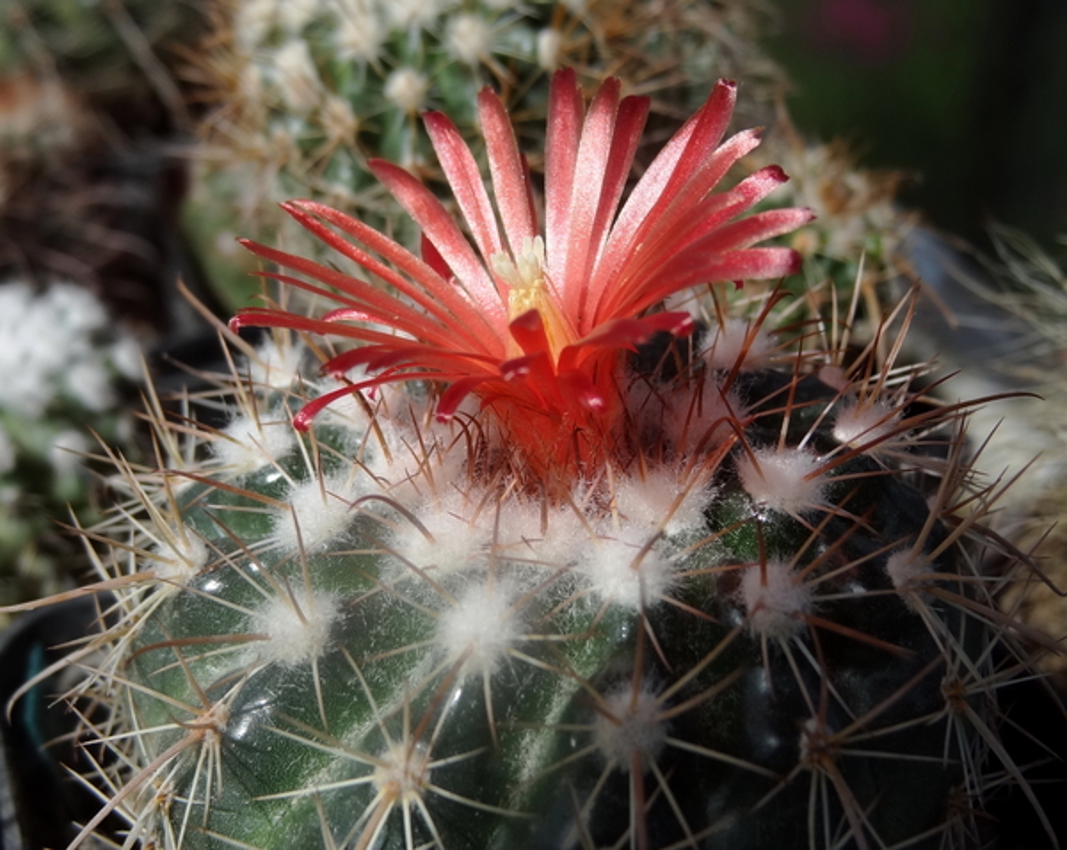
In three-dimensional space, how far apart are the flower center at [532, 296] and the flower petal at [507, 171] (cm)? Digits only.
1.1

How far is the white spine cluster at [479, 628] from where the picture was taken (cm)? Digits only.
8.7

The flower center — depth (cm)? Digits only.
9.5

Compute the depth of the white woolly areole at [662, 502] in camera coordinates. (Unit: cm) Digits only.
9.3

Checking: how far is the flower petal at [507, 171] from my camera right now (cm)? Digits only.
10.2

Estimate the true distance between the white spine cluster at [479, 628] and the spot at [383, 468]. (Unit: cm) Digits only.
1.8

